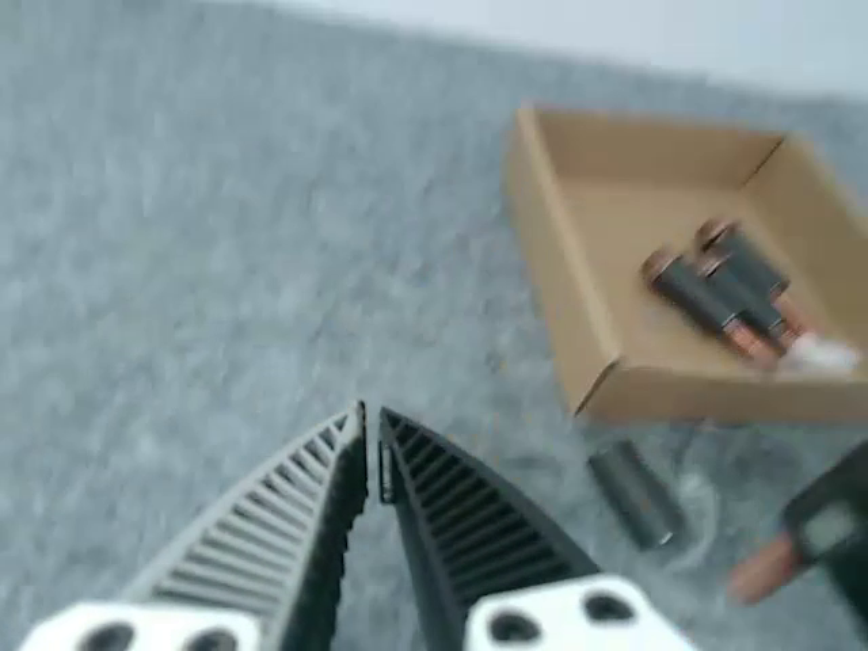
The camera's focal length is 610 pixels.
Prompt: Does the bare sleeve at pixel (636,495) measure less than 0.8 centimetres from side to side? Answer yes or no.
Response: No

